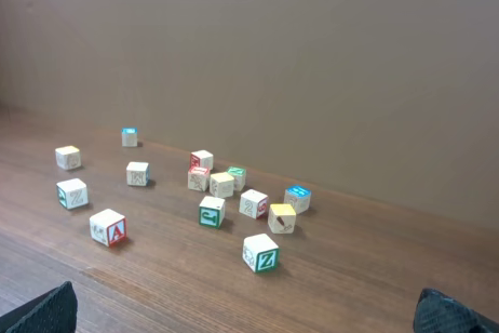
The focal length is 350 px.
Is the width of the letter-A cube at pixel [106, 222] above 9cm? no
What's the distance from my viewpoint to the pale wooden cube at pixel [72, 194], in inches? 18.9in
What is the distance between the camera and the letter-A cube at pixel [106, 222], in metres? 0.415m
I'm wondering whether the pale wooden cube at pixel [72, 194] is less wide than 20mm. no
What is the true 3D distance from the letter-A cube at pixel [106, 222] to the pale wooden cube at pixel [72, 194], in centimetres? 10.3cm
